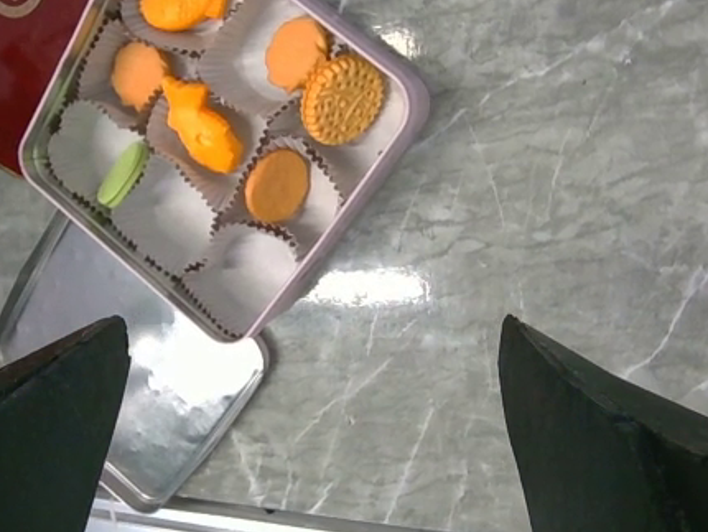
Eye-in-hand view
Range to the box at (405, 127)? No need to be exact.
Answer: 318 mm.
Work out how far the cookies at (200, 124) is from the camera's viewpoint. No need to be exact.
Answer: 364 mm.
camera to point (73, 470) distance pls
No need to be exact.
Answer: 118 mm.
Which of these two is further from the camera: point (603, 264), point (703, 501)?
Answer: Point (603, 264).
